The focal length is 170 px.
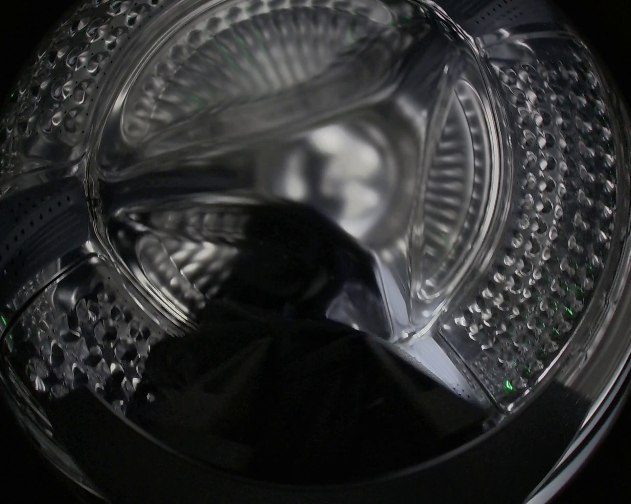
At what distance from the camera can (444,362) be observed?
6.44 inches

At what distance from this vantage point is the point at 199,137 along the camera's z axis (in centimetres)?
8.8

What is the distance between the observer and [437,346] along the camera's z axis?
193 millimetres

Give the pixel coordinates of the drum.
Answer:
(545,197)

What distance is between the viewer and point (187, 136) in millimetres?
87

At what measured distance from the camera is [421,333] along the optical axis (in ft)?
0.712
